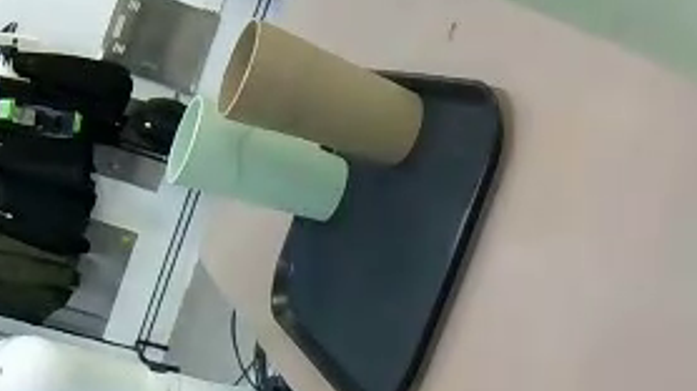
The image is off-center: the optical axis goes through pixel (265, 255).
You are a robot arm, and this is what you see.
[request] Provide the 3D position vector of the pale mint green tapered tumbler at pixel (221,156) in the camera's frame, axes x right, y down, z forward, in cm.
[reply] -4.0, -9.9, 80.9
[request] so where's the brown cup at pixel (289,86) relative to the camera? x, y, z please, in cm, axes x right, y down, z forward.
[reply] 1.8, -13.9, 69.2
